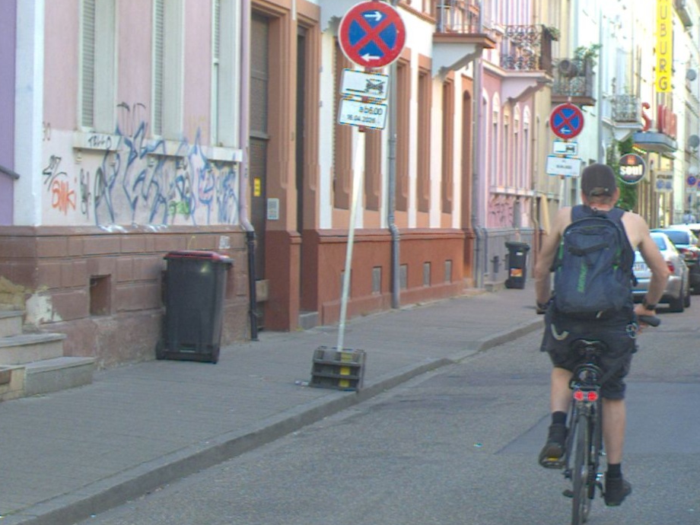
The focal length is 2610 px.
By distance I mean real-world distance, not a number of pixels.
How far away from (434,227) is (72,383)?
21252 mm

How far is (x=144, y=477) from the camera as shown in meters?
15.1

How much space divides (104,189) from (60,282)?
1662 millimetres

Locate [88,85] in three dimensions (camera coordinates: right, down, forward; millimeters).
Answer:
(-2188, -1472, 21908)

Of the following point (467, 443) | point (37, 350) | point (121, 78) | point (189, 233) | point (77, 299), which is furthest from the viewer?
point (189, 233)

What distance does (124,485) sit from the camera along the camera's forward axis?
14.6 metres

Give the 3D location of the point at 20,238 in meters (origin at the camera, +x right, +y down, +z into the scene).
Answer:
(-2.64, -0.19, 21.02)

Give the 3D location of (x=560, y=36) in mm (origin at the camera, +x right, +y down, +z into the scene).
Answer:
(4867, -5174, 60077)

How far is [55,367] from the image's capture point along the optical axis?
19617 millimetres

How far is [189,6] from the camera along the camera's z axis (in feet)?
84.8

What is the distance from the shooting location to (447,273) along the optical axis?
42733mm

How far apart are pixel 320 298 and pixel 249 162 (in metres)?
4.64

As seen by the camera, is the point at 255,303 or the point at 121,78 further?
the point at 255,303

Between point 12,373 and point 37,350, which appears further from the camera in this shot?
point 37,350

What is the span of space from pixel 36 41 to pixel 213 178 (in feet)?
18.7

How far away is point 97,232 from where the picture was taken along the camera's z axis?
22125 millimetres

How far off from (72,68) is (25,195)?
115cm

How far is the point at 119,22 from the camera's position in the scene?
76.7 feet

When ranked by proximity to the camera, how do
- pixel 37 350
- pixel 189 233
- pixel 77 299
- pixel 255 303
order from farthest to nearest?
pixel 255 303 → pixel 189 233 → pixel 77 299 → pixel 37 350

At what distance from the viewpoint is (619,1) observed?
258 feet

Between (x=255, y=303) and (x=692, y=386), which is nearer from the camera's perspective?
(x=692, y=386)

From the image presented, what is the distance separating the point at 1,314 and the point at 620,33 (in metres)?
60.2

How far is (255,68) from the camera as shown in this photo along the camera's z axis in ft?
93.0
